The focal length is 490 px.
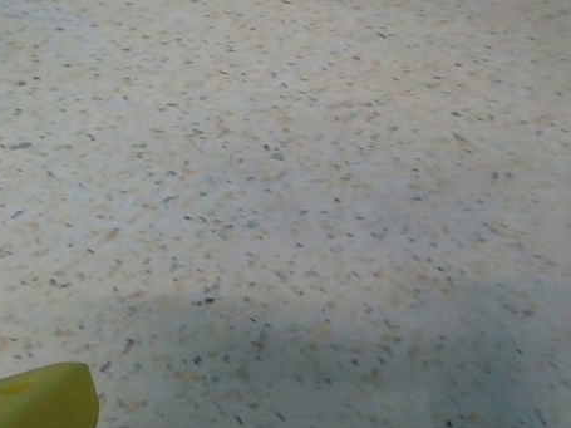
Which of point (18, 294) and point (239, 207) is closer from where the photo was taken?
point (18, 294)

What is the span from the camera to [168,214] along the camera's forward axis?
187 millimetres

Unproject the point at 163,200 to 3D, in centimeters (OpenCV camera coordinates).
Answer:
(-4.6, -0.5, 19.1)

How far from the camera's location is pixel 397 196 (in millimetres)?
197

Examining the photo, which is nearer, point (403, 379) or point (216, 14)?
point (403, 379)

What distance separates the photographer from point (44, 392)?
0.278ft

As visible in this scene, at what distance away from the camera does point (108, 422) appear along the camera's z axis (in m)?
0.144

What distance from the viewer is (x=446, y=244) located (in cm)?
18.4

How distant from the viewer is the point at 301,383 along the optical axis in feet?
0.499

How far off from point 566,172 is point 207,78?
6.72 inches

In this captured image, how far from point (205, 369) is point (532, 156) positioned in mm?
168

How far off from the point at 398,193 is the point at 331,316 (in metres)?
0.062

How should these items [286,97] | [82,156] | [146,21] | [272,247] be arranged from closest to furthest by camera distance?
1. [272,247]
2. [82,156]
3. [286,97]
4. [146,21]

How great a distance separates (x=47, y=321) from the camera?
161 millimetres

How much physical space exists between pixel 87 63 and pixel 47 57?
0.74 inches

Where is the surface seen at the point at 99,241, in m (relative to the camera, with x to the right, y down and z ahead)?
(-0.065, 0.010, 0.179)

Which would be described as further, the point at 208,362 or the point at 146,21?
the point at 146,21

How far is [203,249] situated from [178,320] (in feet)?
0.091

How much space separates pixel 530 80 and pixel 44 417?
25.7 cm

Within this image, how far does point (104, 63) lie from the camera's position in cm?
23.6

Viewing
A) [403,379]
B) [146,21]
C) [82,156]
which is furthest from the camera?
[146,21]

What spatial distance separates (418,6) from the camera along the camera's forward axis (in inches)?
11.13

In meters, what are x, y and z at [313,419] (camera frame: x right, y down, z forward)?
(0.008, 0.061, 0.146)
